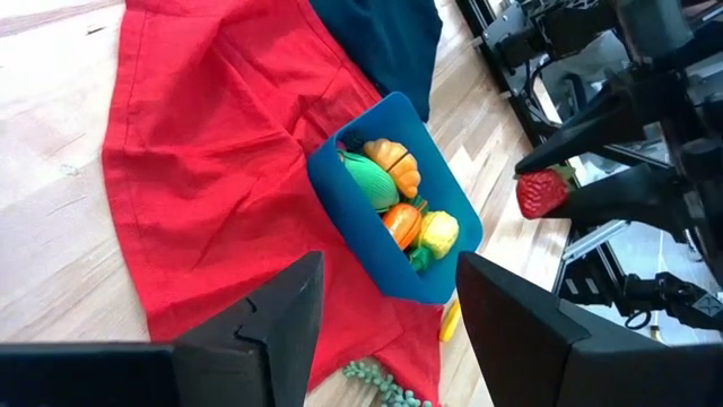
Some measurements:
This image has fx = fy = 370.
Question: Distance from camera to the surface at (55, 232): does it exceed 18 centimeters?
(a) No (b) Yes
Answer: (b)

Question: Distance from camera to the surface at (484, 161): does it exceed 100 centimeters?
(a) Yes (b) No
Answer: (b)

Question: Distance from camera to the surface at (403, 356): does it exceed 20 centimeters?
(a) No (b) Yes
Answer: (b)

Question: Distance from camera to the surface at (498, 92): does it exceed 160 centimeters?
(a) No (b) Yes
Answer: (a)

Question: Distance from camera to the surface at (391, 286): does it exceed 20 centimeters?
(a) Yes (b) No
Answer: (a)

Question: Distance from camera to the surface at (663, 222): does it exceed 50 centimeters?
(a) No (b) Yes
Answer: (a)

